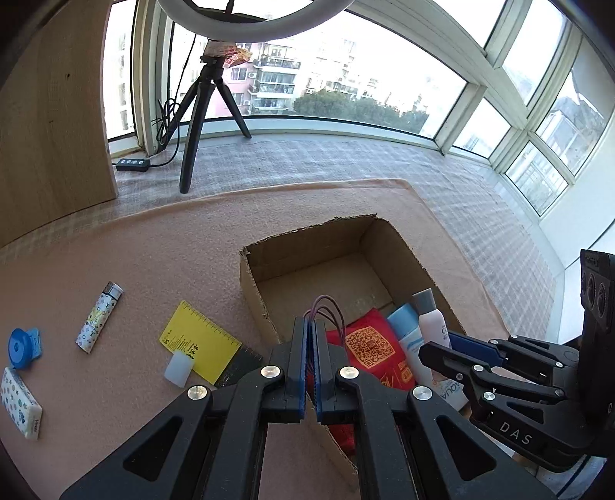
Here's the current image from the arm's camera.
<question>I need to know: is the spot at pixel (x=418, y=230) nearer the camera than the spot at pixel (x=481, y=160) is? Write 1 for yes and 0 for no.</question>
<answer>1</answer>
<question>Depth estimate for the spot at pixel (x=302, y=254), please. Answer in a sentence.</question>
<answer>The depth of the spot at pixel (x=302, y=254) is 245 mm.</answer>
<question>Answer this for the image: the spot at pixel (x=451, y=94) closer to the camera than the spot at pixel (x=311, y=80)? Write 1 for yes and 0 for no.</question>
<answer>0</answer>
